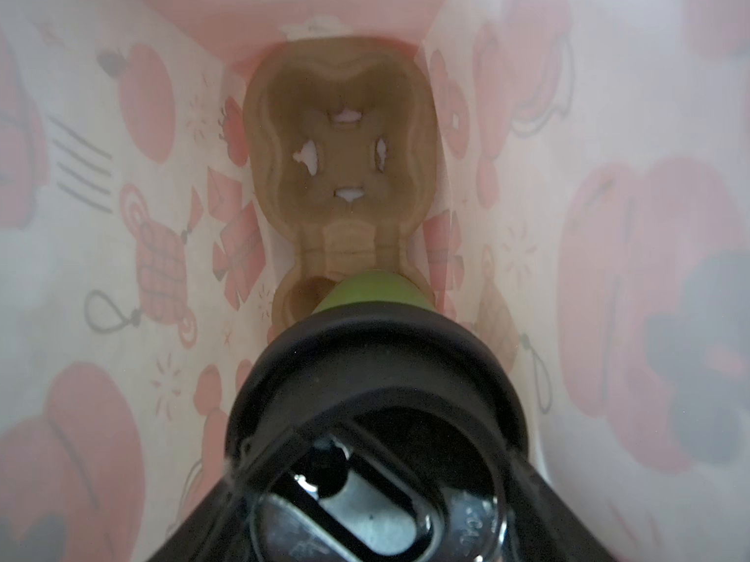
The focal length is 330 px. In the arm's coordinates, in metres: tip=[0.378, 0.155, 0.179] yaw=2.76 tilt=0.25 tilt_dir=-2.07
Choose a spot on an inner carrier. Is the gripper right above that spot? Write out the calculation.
Inner carrier: pixel (339, 159)
Where the gripper would land: (375, 458)
Offset right in the image: about -0.019 m
Offset up in the image: about 0.087 m
Image right, in the arm's axes = (cos(yaw), sin(yaw)) = (cos(2.76), sin(2.76)) = (-0.928, 0.372)
Image up, in the arm's axes = (-sin(yaw), cos(yaw)) = (-0.372, -0.928)
Move = offset right * image right + offset up * image up = -0.019 * (-0.928, 0.372) + 0.087 * (-0.372, -0.928) = (-0.015, -0.088) m
New position = tip + move = (0.378, 0.155) + (-0.015, -0.088) = (0.363, 0.067) m
Length of the move = sqrt((-0.015)^2 + (-0.088)^2) = 0.089 m
Lined up (within 0.02 m)? 0.089 >= 0.02, so no
